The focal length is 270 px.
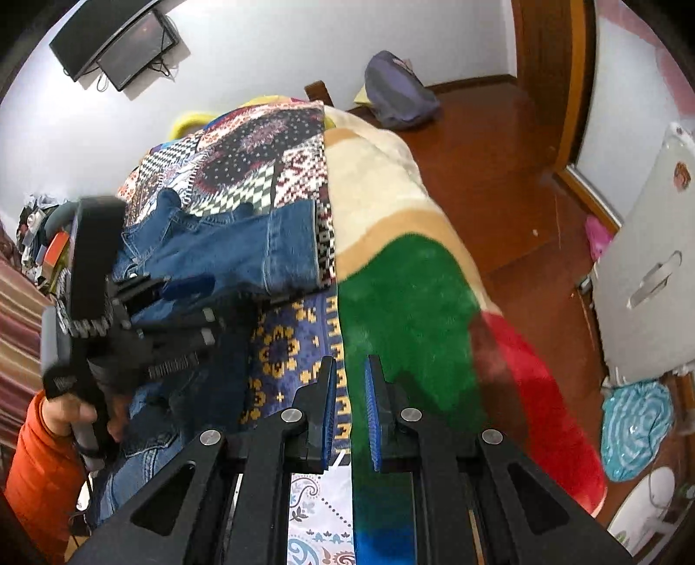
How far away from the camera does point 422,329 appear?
0.15 m

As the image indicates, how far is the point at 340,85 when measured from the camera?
3.906 ft

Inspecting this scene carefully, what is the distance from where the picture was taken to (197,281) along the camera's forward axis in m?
0.20

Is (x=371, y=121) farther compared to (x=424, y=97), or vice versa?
(x=371, y=121)

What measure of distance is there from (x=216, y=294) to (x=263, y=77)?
1.46m

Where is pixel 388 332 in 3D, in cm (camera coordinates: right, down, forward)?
(2.4, 2.4, 16.3)

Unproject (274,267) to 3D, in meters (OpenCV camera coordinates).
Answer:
(-0.059, -0.020, 0.200)

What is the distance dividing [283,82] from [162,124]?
73.1cm

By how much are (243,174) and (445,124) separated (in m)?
1.25

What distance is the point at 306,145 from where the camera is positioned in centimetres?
32.8

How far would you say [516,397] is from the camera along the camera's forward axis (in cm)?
11.9

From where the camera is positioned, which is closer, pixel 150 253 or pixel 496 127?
pixel 150 253

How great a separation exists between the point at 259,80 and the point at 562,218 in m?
1.57

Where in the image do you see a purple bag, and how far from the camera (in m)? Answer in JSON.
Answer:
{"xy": [400, 96], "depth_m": 1.065}

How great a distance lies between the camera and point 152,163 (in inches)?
21.87

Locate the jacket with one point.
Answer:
(226, 252)

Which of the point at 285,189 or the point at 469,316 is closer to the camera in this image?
the point at 469,316

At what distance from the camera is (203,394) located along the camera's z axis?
6.87 inches

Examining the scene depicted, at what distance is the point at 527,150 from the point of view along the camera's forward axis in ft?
3.05

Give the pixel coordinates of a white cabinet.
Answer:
(652,270)
